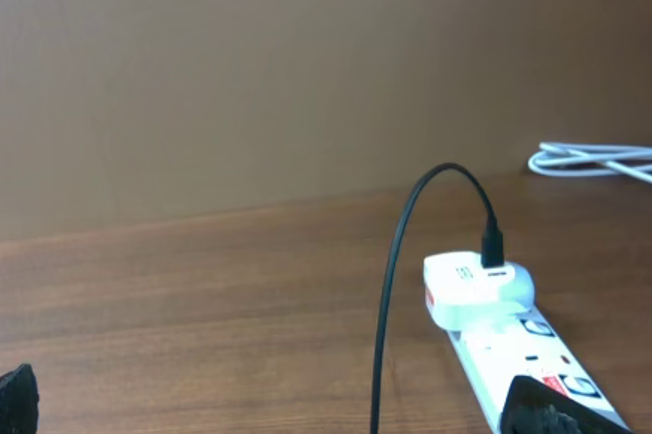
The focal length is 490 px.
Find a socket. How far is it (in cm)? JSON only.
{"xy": [515, 343], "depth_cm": 31.4}
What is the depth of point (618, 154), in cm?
57.0
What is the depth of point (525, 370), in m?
0.294
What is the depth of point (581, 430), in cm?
7.2
